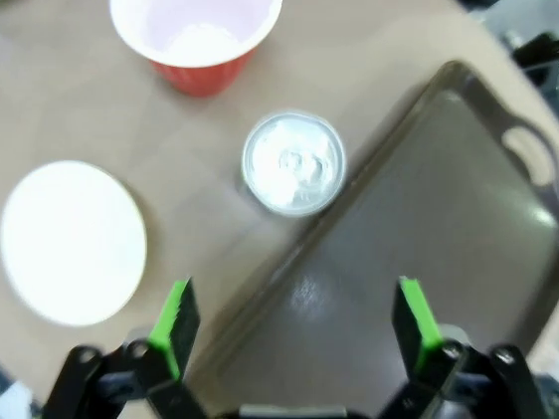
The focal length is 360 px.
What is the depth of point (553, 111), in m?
1.088
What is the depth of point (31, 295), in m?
0.232
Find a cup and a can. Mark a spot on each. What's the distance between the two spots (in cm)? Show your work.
Cup: at (194, 5), depth ~ 24.6 cm
Can: at (293, 155), depth ~ 17.4 cm
Offset across the image ~ 14.6 cm
Depth offset = 24.6 - 17.4 = 7.2 cm
Distance = sqrt(offset across the image**2 + depth offset**2) = sqrt(14.6**2 + 7.2**2) = 16.3 cm
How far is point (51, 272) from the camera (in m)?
0.246
